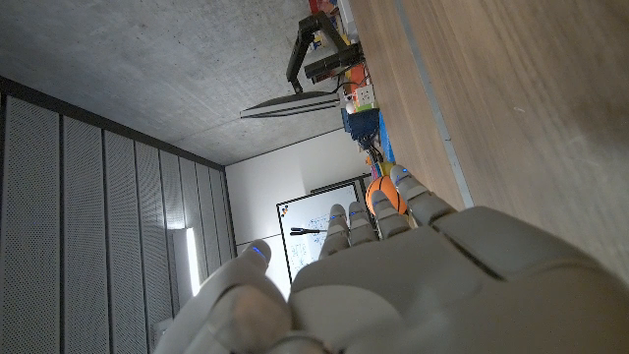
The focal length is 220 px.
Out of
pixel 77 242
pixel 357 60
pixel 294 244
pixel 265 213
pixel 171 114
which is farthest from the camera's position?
pixel 265 213

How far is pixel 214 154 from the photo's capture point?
2.270 metres

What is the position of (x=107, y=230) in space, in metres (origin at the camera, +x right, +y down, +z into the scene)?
(-1.207, 0.227, 1.265)

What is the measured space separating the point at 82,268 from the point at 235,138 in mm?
1305

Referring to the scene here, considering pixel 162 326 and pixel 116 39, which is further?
pixel 162 326

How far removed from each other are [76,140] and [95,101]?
22.7 cm

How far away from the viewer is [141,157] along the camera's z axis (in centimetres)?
158.3

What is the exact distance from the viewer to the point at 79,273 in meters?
1.099

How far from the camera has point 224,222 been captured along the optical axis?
233.2 cm

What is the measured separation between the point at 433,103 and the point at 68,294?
1.635 m

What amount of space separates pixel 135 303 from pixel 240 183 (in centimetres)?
139.7

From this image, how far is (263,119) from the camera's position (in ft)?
6.116

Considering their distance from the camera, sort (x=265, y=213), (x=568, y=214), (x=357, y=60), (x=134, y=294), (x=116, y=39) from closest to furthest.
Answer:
1. (x=568, y=214)
2. (x=357, y=60)
3. (x=116, y=39)
4. (x=134, y=294)
5. (x=265, y=213)

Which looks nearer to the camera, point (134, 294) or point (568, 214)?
point (568, 214)

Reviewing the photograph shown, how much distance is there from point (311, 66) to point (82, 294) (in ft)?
4.871

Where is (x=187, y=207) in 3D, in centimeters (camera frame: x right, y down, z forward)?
(-111.4, 16.0, 189.1)

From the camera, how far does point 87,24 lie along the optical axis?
89.0cm

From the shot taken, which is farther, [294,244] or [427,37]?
[294,244]

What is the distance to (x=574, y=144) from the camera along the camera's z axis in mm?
110

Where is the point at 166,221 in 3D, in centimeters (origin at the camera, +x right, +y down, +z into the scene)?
(-113.7, 23.7, 166.2)

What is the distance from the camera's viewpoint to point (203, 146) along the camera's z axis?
6.693 ft

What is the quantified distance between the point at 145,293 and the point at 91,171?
2.454 ft

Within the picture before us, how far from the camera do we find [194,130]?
176.2 centimetres
